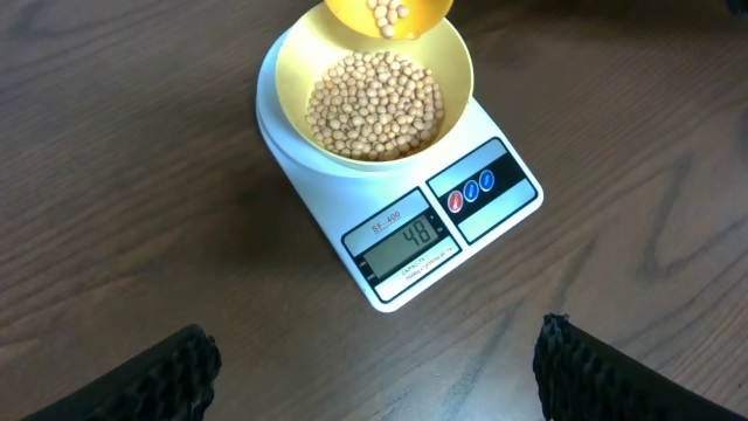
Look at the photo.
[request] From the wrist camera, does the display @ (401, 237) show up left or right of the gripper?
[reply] right
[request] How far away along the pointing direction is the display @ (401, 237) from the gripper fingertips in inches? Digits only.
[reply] 6.3
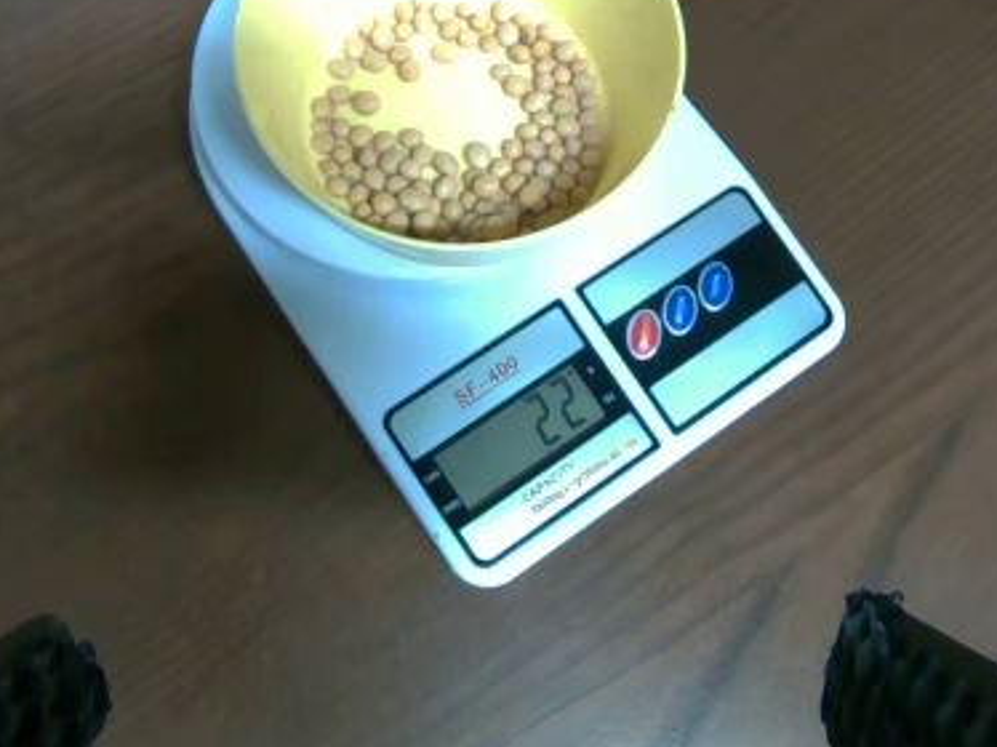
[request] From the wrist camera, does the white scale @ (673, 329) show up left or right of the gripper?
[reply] right
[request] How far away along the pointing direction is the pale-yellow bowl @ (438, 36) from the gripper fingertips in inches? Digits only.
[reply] 8.7
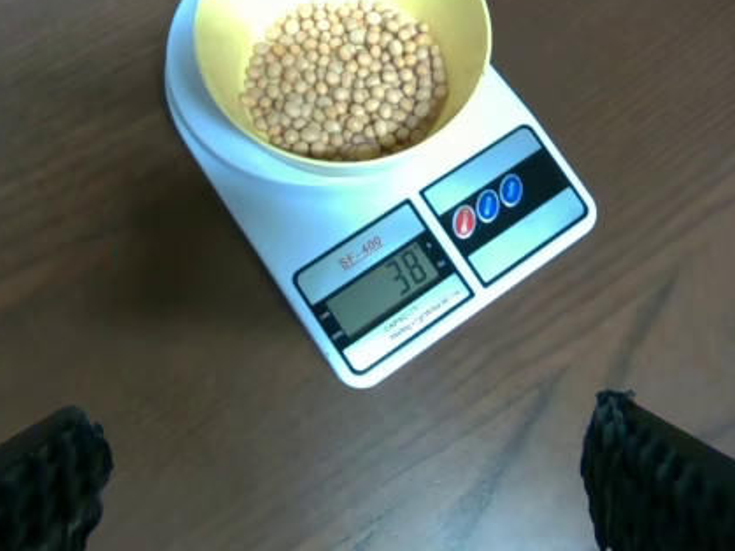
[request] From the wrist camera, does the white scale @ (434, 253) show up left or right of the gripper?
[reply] right
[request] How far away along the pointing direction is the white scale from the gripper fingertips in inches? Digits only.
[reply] 6.7
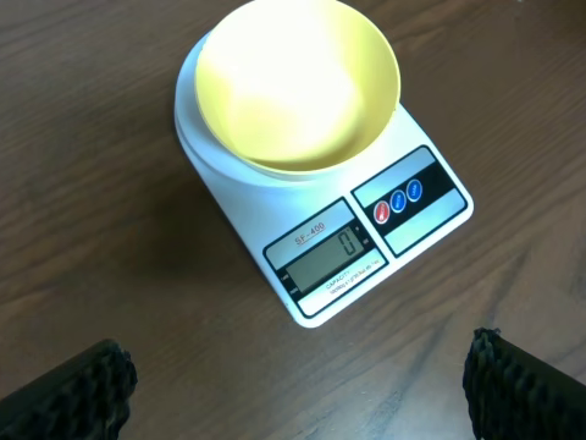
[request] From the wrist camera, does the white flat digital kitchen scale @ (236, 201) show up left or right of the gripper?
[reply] left
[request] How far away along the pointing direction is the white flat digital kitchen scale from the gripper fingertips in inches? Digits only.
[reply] 7.0
